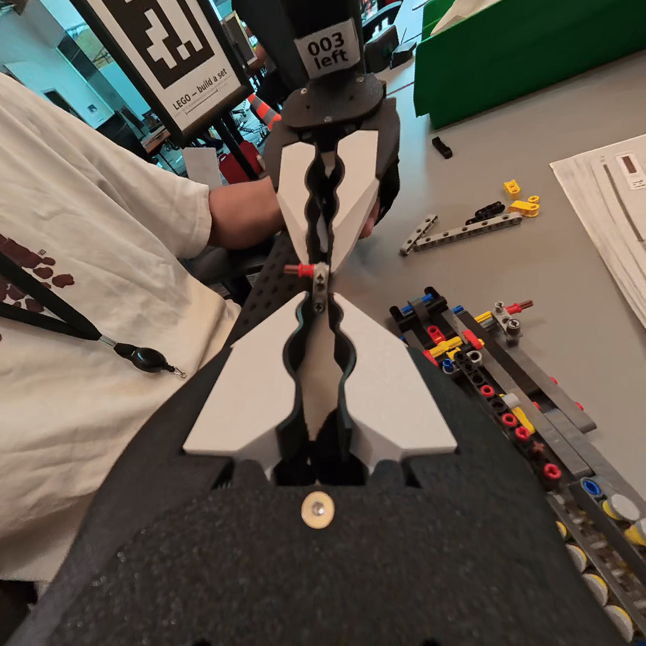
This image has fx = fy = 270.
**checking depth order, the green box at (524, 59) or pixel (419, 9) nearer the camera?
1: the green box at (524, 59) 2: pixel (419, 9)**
1

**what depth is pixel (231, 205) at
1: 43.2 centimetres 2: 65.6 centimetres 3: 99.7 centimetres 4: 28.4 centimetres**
1

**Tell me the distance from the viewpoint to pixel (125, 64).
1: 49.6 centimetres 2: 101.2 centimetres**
1

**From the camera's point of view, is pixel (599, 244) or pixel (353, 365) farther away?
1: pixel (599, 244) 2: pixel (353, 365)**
1

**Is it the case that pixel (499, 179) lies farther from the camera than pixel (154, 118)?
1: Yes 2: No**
2

